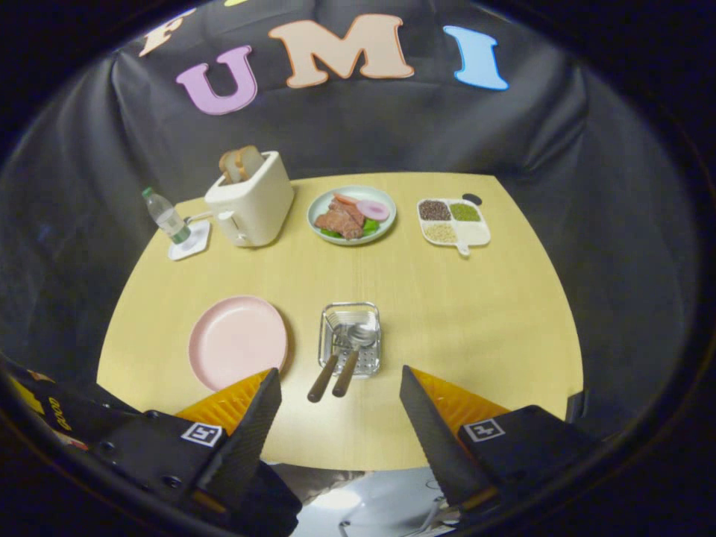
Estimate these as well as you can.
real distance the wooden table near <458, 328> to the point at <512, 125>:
26.7in
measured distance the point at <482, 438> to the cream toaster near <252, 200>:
20.3in
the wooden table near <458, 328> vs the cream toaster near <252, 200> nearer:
the wooden table
